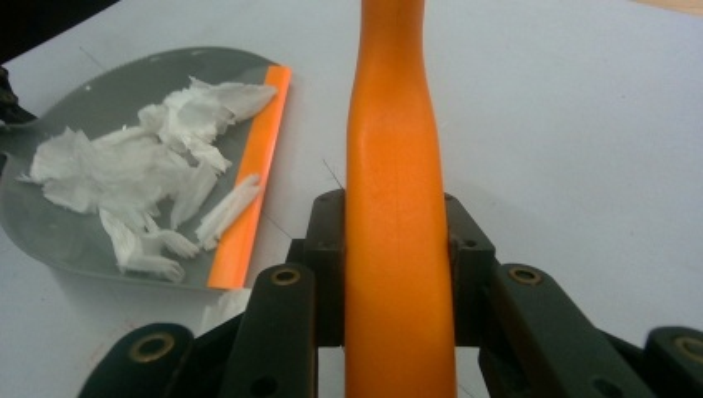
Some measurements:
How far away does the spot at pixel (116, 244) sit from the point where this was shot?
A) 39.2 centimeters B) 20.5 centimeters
B
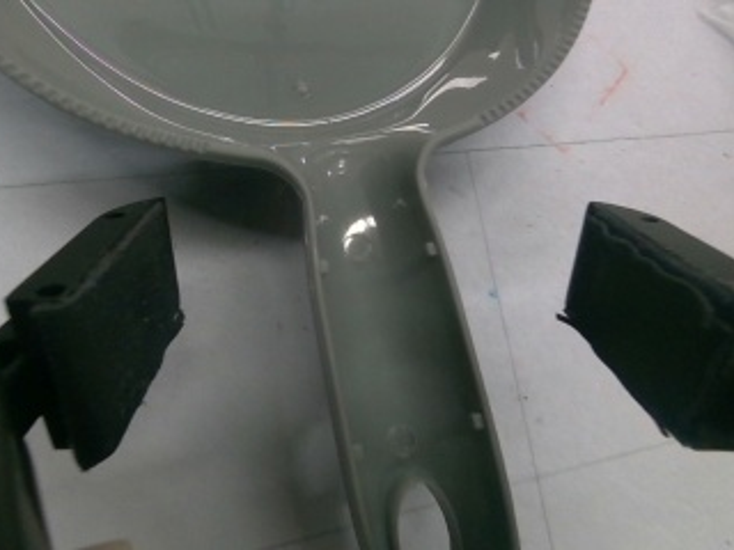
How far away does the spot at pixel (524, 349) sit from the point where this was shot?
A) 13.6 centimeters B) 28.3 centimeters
A
